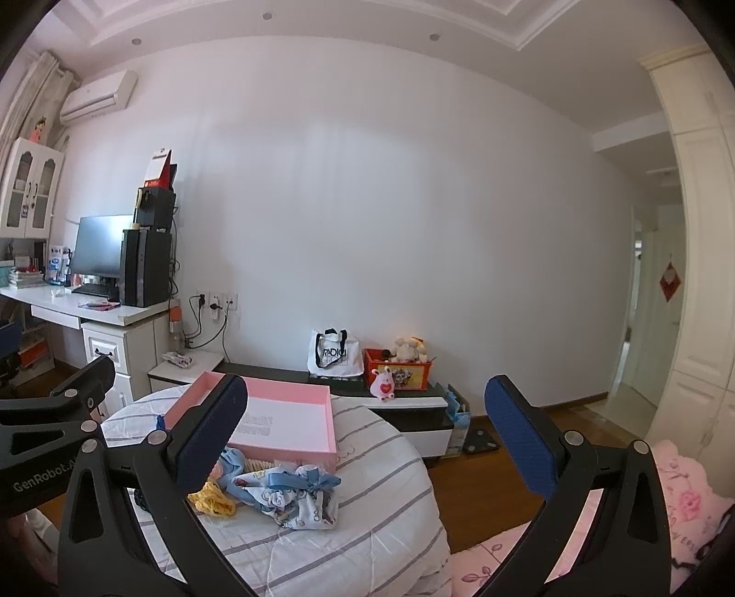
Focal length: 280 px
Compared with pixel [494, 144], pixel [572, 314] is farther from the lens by 0.26 metres.
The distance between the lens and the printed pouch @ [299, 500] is 0.26 metres.
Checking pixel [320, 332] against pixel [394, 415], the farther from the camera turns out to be pixel [320, 332].
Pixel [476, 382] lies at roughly 1.79 metres from the camera.
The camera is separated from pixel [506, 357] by 1.79 metres.
